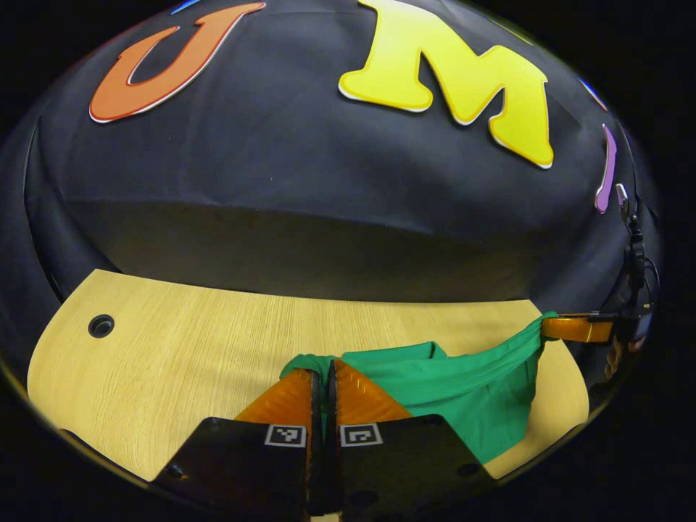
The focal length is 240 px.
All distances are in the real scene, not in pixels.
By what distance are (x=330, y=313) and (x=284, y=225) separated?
16.5 cm

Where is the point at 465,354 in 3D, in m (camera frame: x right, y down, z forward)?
(0.189, 0.164, 0.304)

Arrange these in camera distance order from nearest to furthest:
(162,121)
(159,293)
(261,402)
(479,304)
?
(261,402), (162,121), (159,293), (479,304)

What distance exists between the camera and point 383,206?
27.1cm

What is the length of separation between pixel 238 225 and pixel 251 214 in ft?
0.079

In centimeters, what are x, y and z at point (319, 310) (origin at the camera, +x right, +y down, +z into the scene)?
(-4.3, 8.6, 34.2)

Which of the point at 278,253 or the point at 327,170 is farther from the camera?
the point at 278,253

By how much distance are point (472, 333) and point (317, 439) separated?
0.375 meters

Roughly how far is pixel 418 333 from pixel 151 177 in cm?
46.1

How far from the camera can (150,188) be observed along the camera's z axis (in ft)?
0.668

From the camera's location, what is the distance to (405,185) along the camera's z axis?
0.852ft

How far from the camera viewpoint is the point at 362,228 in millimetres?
285

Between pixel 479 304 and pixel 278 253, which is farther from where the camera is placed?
pixel 479 304

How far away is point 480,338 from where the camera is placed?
33.8 centimetres

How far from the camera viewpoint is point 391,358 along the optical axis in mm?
267

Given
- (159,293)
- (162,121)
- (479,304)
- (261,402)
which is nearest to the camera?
(261,402)

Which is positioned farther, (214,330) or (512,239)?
(512,239)

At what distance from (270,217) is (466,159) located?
0.872 ft

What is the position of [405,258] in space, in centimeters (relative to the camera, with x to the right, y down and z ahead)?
(8.2, -0.4, 32.3)

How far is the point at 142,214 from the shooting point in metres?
0.221

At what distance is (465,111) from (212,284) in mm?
464

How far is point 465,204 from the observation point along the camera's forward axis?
11.07 inches

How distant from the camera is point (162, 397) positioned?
0.484ft
